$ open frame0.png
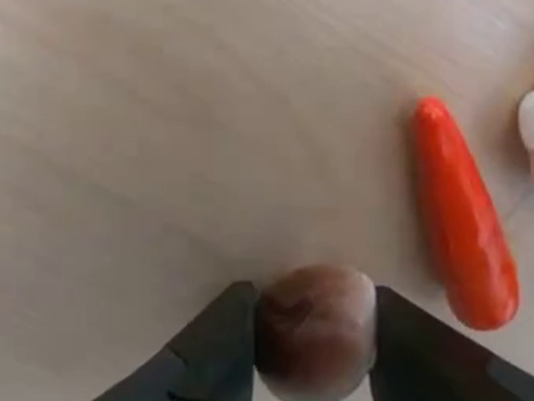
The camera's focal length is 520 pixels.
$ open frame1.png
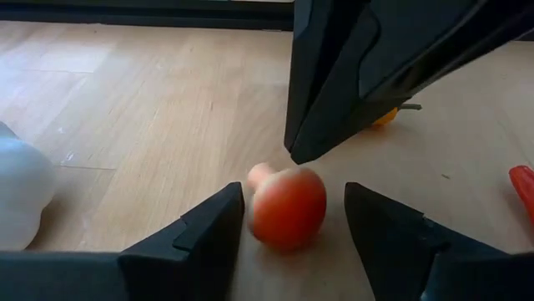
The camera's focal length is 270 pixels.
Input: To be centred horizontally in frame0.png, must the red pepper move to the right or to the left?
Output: left
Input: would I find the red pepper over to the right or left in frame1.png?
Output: right
